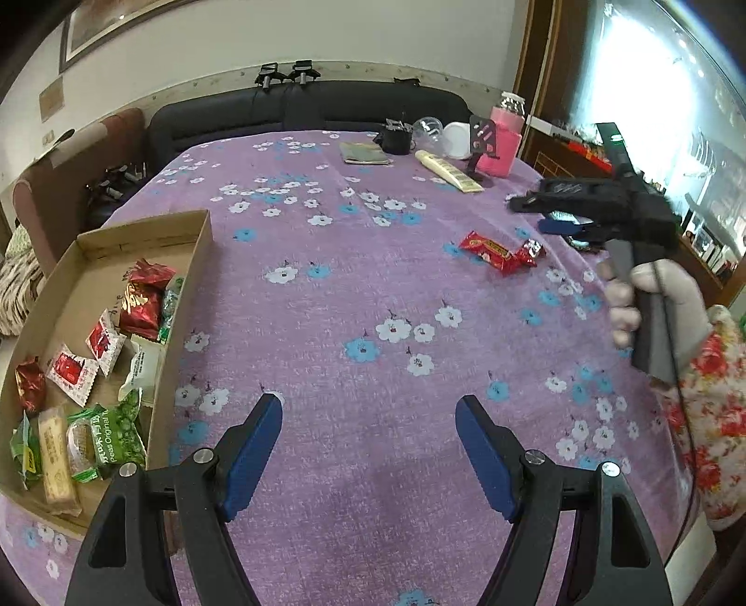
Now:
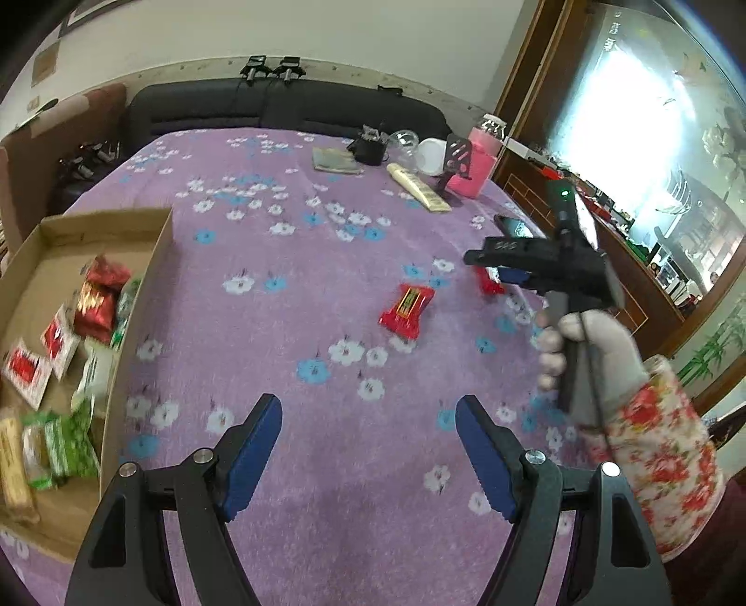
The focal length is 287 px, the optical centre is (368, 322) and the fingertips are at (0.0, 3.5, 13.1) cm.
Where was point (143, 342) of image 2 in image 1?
[190, 335]
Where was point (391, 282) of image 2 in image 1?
[432, 261]
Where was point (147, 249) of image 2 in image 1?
[187, 250]
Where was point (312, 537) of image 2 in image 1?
[363, 515]
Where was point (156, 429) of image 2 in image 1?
[206, 415]
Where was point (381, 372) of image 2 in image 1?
[429, 348]
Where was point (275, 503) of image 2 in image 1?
[327, 481]
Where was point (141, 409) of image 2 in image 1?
[190, 397]
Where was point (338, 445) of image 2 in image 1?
[390, 421]
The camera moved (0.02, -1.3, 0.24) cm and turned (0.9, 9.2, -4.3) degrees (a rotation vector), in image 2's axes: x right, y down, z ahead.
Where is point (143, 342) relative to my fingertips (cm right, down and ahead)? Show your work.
Match in image 1: (190, 335)
Lens distortion: too large to triangulate
Depth ≈ 16.5 cm
Right of the camera ≈ -16.8 cm
Down from the camera ≈ 1.5 cm
From the fingertips = (right, down, depth) − fingertips = (-16.8, 1.5, 16.5) − (0.0, 3.5, 13.1) = (-16.8, -2.0, 3.4) cm
Would the fingertips close on that exact spot? no
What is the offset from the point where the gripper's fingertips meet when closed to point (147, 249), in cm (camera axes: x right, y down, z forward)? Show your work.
Match in image 1: (187, 250)
Lens distortion: too large to triangulate
Depth ≈ 21.6 cm
Right of the camera ≈ -22.1 cm
Down from the camera ≈ -7.3 cm
From the fingertips = (right, down, depth) − fingertips = (-22.1, -7.3, 21.6) − (0.0, 3.5, 13.1) = (-22.1, -10.8, 8.5) cm
Would the fingertips close on that exact spot? no
